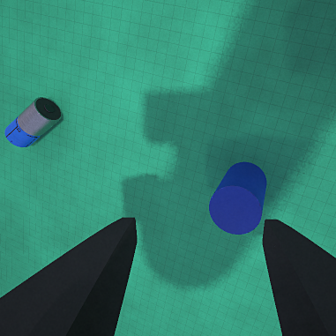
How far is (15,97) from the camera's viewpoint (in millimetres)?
288

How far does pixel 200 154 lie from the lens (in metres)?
0.227

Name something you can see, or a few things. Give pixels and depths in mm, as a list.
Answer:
- battery [33,122]: 255 mm
- cylinder [239,199]: 168 mm

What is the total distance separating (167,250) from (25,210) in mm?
176

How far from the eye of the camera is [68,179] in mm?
294

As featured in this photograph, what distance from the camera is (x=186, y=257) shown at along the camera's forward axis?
26.6 centimetres

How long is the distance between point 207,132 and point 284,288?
0.144 metres

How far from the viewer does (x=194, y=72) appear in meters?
0.207

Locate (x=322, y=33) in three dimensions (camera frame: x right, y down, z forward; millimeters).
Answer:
(104, -90, 164)

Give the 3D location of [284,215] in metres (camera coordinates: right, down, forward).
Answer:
(0.096, 0.039, 0.214)

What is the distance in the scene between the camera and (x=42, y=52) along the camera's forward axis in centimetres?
25.9

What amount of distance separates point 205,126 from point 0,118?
22.5 cm

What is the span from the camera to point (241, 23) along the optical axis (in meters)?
0.183

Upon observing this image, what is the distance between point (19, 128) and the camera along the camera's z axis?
10.32 inches
